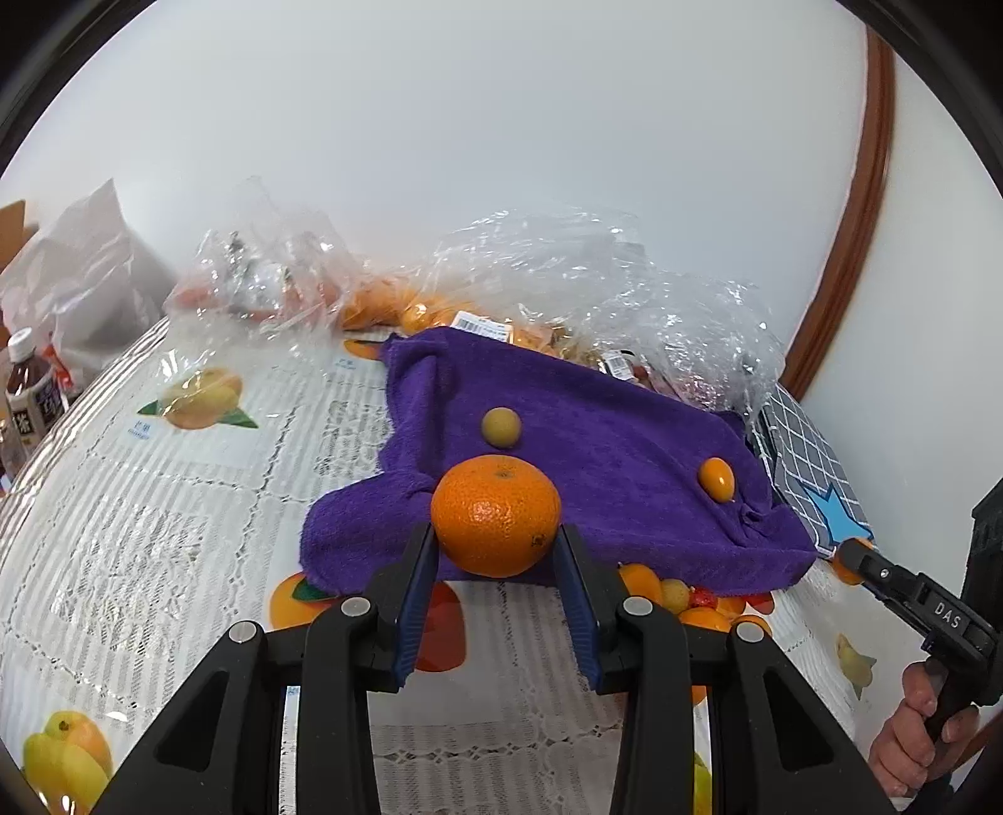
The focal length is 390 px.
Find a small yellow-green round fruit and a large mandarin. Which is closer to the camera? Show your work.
Small yellow-green round fruit: pixel (500, 427), depth ~ 25.2 cm
Large mandarin: pixel (496, 516), depth ~ 10.7 cm
Compare the depths: 10.7 < 25.2
Closer: large mandarin
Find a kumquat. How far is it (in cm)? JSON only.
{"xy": [716, 478], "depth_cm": 29.5}
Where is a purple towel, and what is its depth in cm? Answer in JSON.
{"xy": [596, 439], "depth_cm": 31.7}
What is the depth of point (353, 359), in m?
0.30
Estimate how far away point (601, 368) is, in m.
0.39
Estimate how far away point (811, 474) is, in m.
0.39
